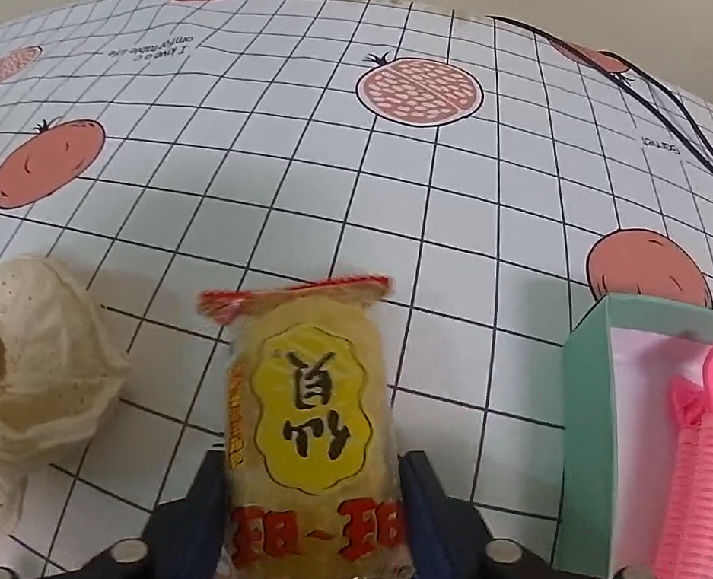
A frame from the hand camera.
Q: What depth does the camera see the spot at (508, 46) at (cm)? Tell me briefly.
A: It's roughly 26.6 cm from the lens.
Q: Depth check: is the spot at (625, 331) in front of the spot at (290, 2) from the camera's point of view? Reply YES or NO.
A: YES
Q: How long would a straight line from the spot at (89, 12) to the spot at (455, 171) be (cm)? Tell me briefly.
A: Straight line: 34.3 cm.
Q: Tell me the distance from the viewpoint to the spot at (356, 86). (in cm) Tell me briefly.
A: The depth is 22.6 cm.
